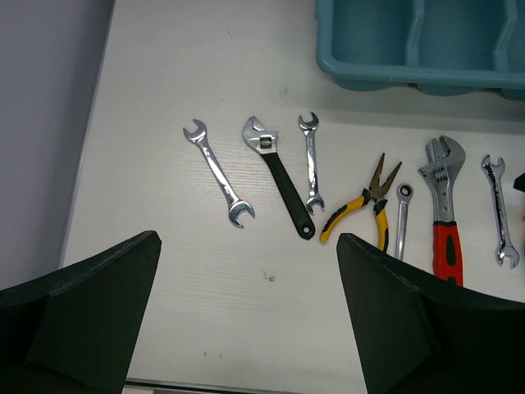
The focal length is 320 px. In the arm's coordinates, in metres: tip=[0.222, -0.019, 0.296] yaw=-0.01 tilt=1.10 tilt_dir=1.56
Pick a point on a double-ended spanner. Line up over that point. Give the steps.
Double-ended spanner: at (218, 172)
Where the gripper would land: (255, 261)
Error right in the image ≈ -0.053 m
Error up in the image ≈ 0.124 m
Image right, in the arm's axes = (cos(yaw), sin(yaw)) = (cos(-0.01), sin(-0.01)) = (1.000, -0.010)
Image up, in the arm's axes = (-sin(yaw), cos(yaw)) = (0.010, 1.000)
Move = error right × image right + error up × image up = -0.053 × (1.000, -0.010) + 0.124 × (0.010, 1.000) = (-0.052, 0.125) m
Target = tip + move = (0.222, -0.019) + (-0.052, 0.125) = (0.170, 0.106) m
Length of the move = √((-0.052)² + 0.125²) = 0.135 m
Already lined up (within 0.02 m)? 0.135 ≥ 0.02, so no
